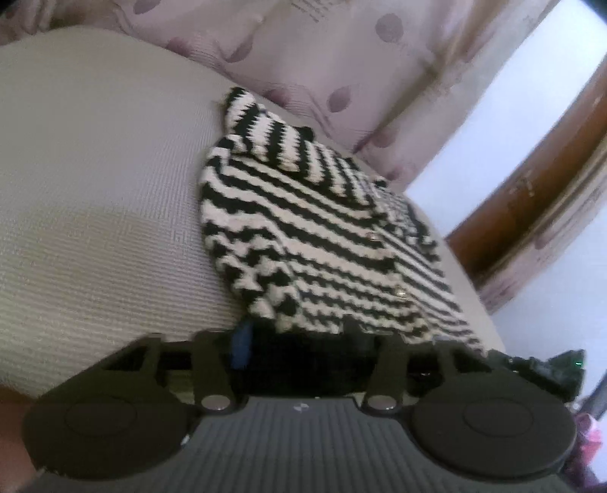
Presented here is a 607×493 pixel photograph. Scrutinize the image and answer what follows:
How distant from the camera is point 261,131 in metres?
0.319

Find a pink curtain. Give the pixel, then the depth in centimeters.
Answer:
[303,57], 49.8 centimeters

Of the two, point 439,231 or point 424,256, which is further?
point 439,231

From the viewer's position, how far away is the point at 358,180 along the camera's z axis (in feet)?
1.475

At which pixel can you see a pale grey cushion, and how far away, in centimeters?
[94, 196], 12.9 centimeters

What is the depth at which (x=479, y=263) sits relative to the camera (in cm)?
135.8

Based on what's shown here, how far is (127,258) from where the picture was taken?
0.410 ft

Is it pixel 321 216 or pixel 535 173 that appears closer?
pixel 321 216

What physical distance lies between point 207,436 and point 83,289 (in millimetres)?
97

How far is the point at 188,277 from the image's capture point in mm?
144

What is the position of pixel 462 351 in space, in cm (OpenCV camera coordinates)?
(5.6, 3.5, 8.0)

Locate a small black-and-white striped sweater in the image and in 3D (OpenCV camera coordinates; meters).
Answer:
(303,234), at (0.003, -0.014, 0.240)

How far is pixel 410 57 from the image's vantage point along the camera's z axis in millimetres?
527

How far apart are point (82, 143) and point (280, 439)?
8.36 inches

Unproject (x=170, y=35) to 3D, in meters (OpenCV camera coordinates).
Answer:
(-0.268, -0.444, 0.400)

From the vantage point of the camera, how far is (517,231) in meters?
1.204

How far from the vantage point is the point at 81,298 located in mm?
95

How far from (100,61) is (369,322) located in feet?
1.466

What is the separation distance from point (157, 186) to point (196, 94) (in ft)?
0.795

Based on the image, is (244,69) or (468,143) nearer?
(244,69)
